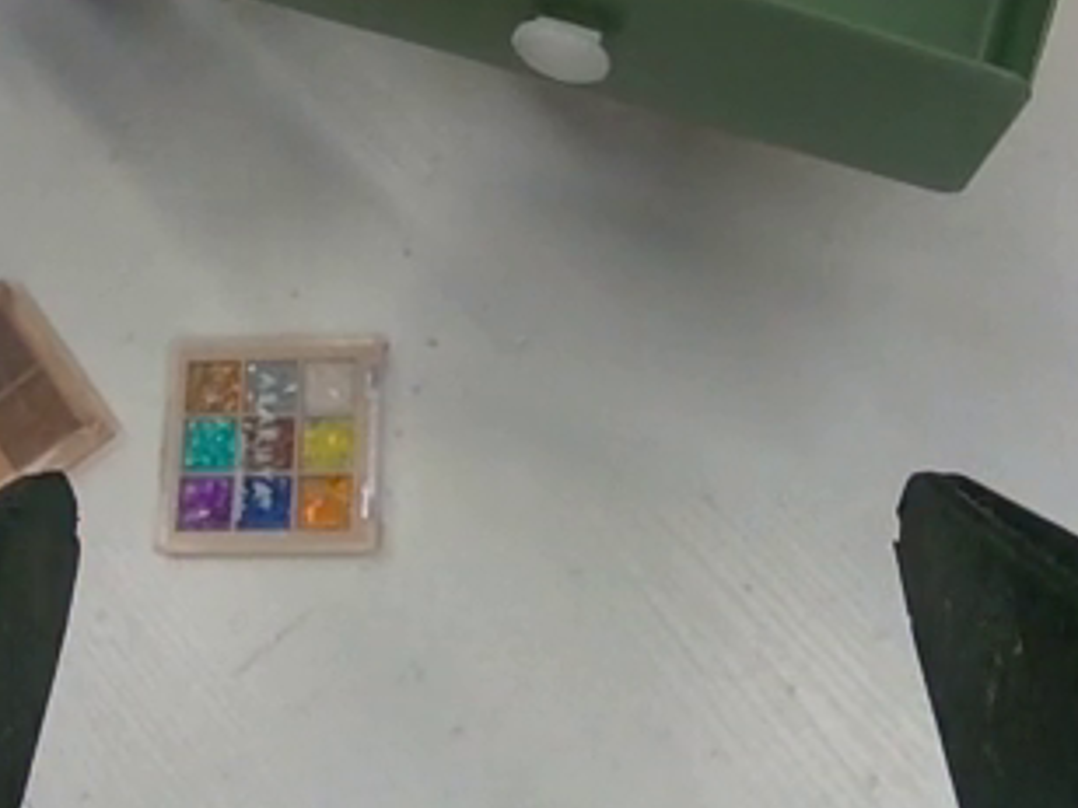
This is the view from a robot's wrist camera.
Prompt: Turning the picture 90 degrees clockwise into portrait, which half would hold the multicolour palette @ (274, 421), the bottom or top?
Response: top

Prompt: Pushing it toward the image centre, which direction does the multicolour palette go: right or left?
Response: right

